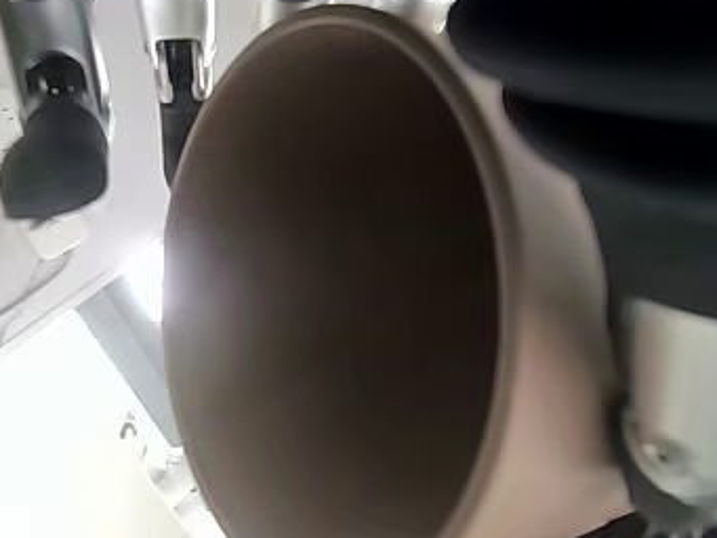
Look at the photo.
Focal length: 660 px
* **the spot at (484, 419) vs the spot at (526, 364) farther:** the spot at (484, 419)
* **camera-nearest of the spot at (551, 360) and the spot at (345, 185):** the spot at (551, 360)
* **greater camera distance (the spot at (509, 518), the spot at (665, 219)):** the spot at (509, 518)
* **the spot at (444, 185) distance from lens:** 0.14 m
